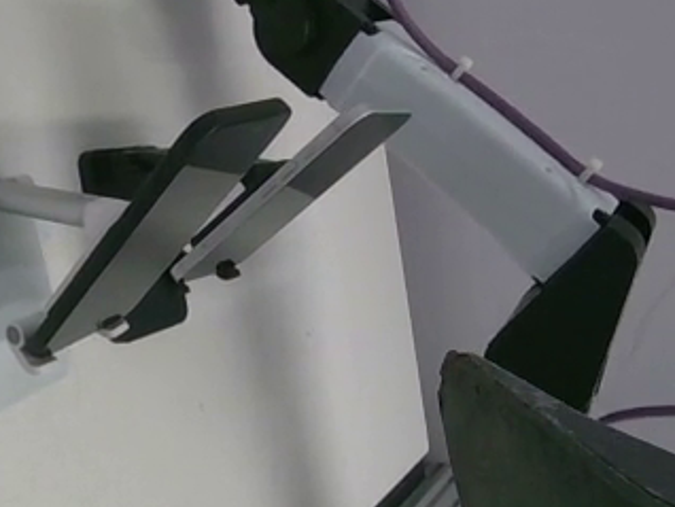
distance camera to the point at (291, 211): 46.6 centimetres.
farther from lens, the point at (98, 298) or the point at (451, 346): The point at (451, 346).
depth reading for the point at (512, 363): 50.0 centimetres.
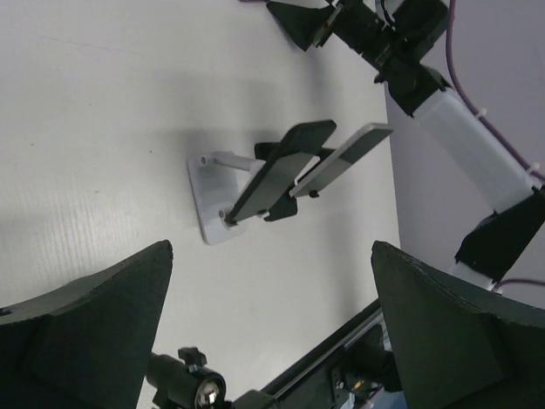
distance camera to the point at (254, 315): 47.3 centimetres.
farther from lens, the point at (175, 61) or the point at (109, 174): The point at (175, 61).
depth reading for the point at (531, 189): 40.9 centimetres.
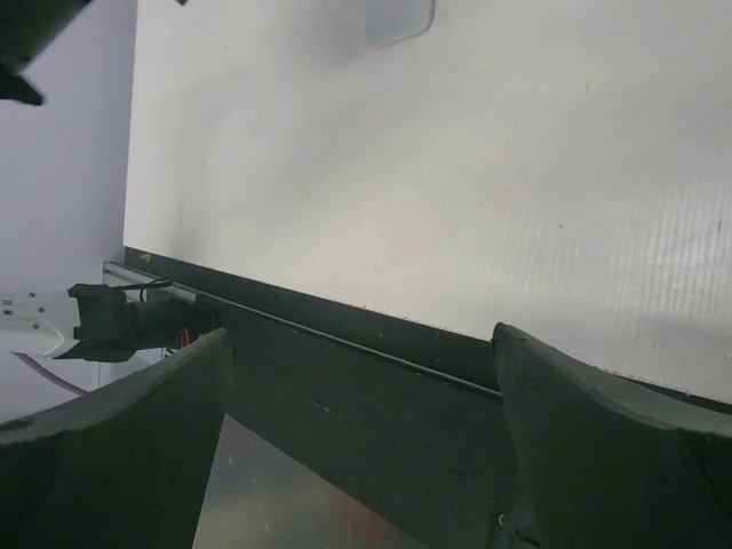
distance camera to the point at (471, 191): 31.9 centimetres.
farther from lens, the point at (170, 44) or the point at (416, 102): The point at (170, 44).
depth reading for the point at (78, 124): 71.8 centimetres.
